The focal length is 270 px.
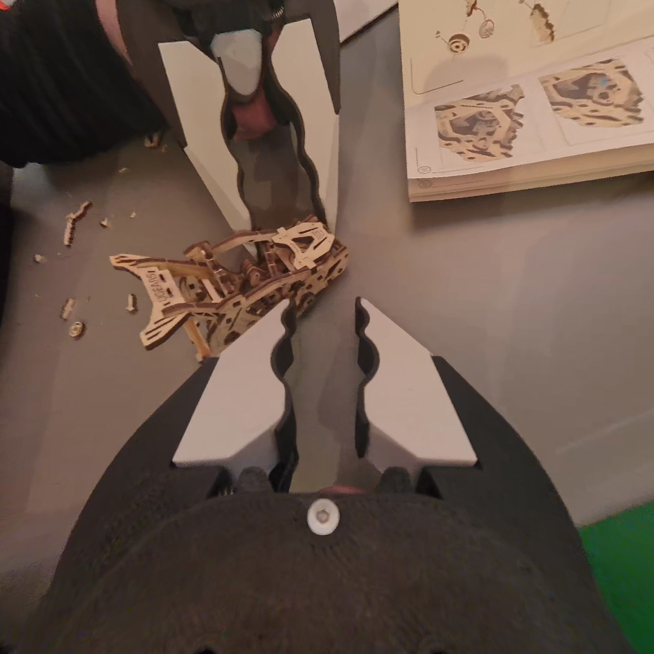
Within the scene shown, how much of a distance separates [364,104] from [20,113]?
0.988 ft

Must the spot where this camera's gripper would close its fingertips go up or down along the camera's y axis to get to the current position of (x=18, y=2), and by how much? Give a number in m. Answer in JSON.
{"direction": "up", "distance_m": 0.228}

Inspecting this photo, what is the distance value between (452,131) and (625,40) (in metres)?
0.104

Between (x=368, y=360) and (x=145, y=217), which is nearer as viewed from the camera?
(x=368, y=360)

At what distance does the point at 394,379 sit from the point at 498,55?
0.691 feet

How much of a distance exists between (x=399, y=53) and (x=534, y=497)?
28.0 cm

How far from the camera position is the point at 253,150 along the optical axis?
22.8 cm

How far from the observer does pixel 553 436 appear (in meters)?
0.117

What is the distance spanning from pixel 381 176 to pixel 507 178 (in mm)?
75

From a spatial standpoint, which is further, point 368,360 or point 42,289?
point 42,289

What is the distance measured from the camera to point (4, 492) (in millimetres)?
211

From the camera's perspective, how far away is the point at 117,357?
8.36 inches

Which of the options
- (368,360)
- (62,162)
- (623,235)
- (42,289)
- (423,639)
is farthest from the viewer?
(62,162)

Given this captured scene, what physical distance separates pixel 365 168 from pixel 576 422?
0.596ft

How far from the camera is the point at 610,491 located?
10.6cm

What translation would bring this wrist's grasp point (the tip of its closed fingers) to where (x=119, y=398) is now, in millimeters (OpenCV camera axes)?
(-152, 67, 48)

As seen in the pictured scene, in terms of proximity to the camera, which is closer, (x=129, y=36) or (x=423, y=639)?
(x=423, y=639)

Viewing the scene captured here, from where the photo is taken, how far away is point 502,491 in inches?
2.25

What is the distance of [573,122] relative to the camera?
0.430ft

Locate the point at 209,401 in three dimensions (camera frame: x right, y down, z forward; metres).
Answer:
(-0.033, 0.021, 0.076)

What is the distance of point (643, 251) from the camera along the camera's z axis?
0.123m

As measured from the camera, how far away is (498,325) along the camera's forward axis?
0.443 ft

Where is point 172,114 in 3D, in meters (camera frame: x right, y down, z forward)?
(-0.076, -0.104, 0.134)

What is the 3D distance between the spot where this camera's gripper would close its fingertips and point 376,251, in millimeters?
46

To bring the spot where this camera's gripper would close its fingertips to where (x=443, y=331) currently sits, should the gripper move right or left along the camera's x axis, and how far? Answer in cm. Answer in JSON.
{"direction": "right", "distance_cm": 6.0}

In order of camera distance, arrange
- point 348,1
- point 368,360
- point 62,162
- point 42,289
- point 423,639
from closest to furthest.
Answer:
point 423,639 → point 368,360 → point 348,1 → point 42,289 → point 62,162

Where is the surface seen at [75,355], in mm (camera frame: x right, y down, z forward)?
(-209, 23, 229)
